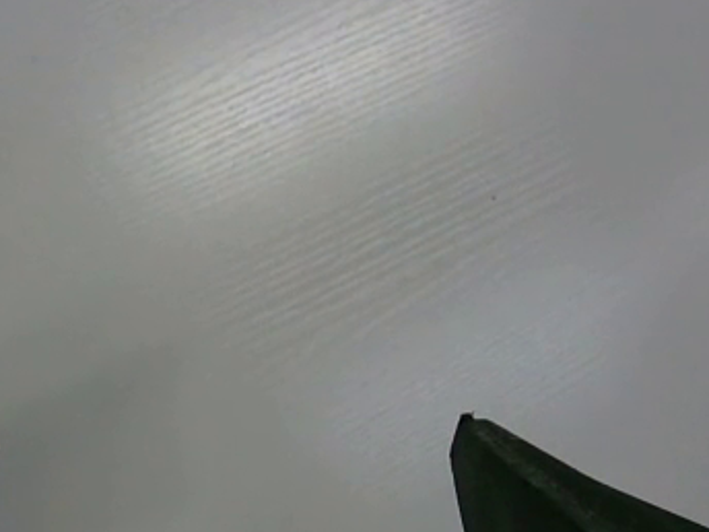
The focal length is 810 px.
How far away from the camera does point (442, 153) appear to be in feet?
1.12

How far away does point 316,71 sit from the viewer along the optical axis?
0.32 meters

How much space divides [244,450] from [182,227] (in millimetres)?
93

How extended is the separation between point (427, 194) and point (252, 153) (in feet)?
0.25

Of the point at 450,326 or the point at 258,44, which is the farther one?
the point at 450,326

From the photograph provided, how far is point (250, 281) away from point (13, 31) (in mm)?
124

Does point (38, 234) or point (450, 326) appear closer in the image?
point (38, 234)

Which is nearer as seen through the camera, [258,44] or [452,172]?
[258,44]

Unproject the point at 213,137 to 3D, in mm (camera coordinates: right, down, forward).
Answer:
(-54, -48, 306)

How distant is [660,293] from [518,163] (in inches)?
3.75

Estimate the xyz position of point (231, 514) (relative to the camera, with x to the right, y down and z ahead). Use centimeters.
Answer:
(-5.0, 10.2, 32.0)

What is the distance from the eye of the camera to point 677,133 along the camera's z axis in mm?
382

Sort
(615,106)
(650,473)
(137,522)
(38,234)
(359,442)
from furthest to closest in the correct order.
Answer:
1. (650,473)
2. (615,106)
3. (359,442)
4. (137,522)
5. (38,234)

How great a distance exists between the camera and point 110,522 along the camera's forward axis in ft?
0.99

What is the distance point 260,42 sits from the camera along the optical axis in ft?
1.02

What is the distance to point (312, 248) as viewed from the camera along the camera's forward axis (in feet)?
1.06

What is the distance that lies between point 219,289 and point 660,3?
22.7 cm

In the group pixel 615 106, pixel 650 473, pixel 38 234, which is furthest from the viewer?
pixel 650 473

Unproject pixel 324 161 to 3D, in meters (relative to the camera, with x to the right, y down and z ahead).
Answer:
(-0.012, -0.040, 0.323)

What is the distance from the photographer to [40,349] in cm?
28.8

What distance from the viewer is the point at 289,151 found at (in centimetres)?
31.8

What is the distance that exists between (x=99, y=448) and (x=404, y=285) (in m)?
0.14

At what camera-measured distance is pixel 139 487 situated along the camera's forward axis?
306 millimetres
